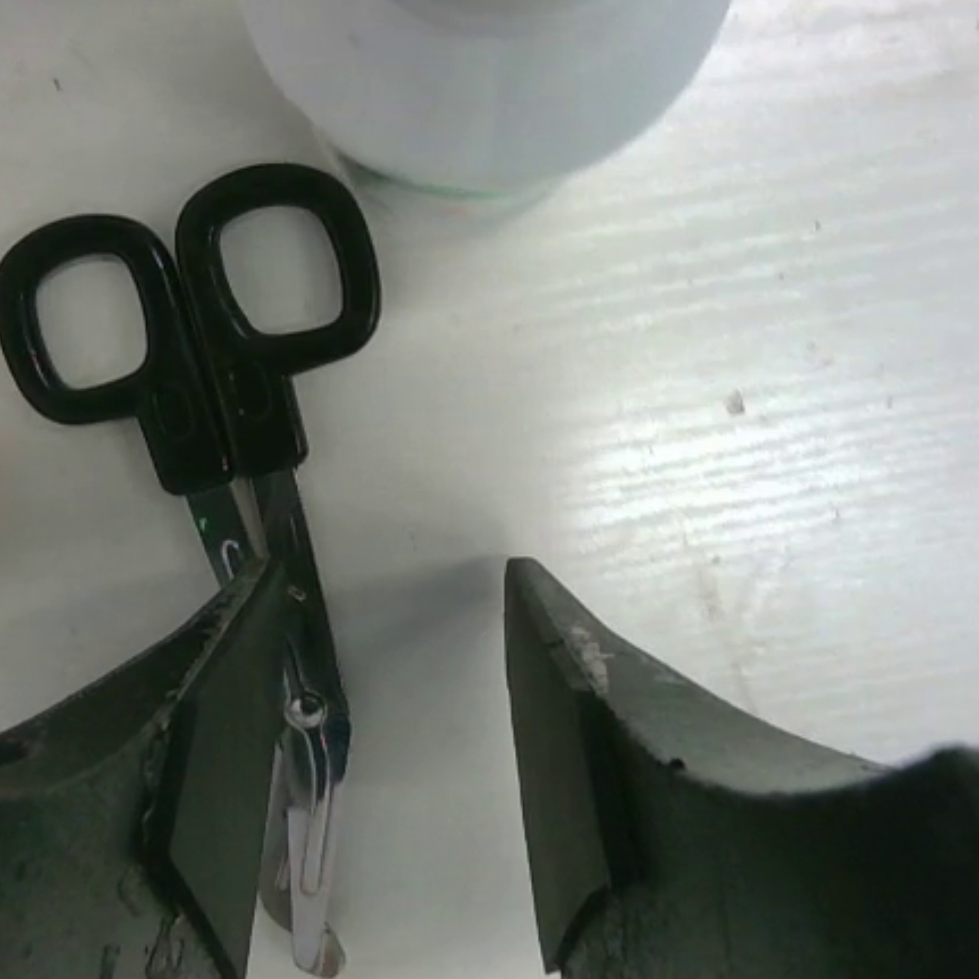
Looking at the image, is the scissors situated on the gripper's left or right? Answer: Left
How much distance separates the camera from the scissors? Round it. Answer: Approximately 15 centimetres
